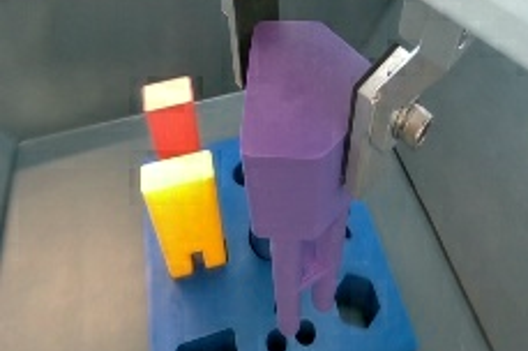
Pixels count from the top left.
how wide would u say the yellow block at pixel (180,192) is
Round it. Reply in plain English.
My estimate is 5 cm.

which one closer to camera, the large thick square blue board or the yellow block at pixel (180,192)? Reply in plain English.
The yellow block is closer.

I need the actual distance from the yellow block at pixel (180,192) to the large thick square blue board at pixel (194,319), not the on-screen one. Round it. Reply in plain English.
10 cm

